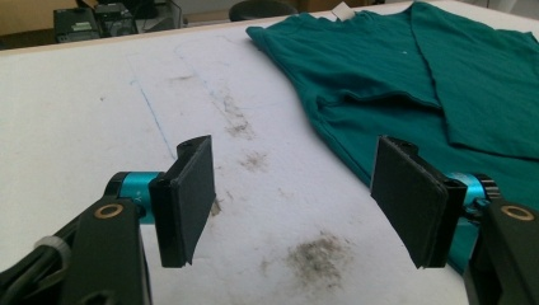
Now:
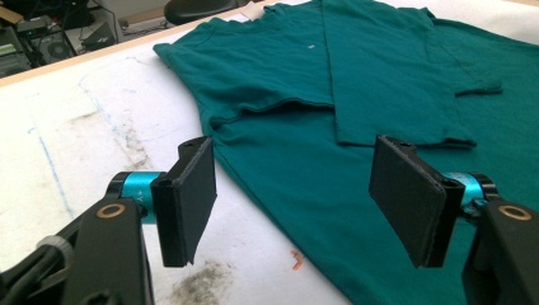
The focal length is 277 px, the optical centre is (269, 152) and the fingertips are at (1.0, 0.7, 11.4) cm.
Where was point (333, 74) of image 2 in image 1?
[436, 79]
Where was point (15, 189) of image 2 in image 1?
[122, 130]
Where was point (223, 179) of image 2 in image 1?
[328, 157]
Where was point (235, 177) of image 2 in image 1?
[346, 156]
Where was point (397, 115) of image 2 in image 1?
[515, 127]
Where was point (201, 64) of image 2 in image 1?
[299, 48]
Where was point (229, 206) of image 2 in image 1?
[339, 184]
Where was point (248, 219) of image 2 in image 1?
[361, 199]
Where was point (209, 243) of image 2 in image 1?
[322, 215]
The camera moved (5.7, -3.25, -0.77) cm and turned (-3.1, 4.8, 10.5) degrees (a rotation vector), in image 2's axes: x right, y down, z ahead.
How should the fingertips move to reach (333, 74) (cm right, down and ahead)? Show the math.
In image 1: (436, 79)
Lens distortion: small
Without the rotation = (436, 79) rotated by (3.1, -4.8, -10.5) degrees = (392, 40)
Shift in x = 392 - 333 = 59 px
Pixels from centre = 392 - 269 = 123 px
Depth = (focal length * move right - pixels from centre * move ahead) / shift = (277 * 5.7 - 123 * (-0.77)) / 59 = (1578.9 - (-94.71)) / 59 = 1673.61 / 59 = 28.4 cm
Right of the camera = (x - centre x) * depth / focal length = (333 - 269) * 28.4 / 277 = 6.6 cm
Down from the camera = (y - centre y) * depth / focal length = (74 - 152) * 28.4 / 277 = -8.0 cm
Offset = (right, down, depth) - fingertips = (6.6, -8.0, 28.4) - (1.0, 0.7, 11.4) = (5.6, -8.7, 17.0) cm
Between the fingers? no
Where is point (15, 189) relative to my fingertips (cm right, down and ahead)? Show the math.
In image 1: (122, 130)
Lens distortion: small
Without the rotation = (122, 130) rotated by (3.1, -4.8, -10.5) degrees = (87, 144)
Shift in x = 87 - 15 = 72 px
Pixels from centre = 87 - 269 = -182 px
Depth = (focal length * move right - pixels from centre * move ahead) / shift = (277 * 5.7 - (-182) * (-0.77)) / 72 = (1578.9 - 140.14) / 72 = 1438.76 / 72 = 20.0 cm
Right of the camera: about -18.5 cm
Down from the camera: about 2.7 cm
Offset = (right, down, depth) - fingertips = (-18.5, 2.7, 20.0) - (1.0, 0.7, 11.4) = (-19.5, 2.0, 8.6) cm
Between the fingers? no
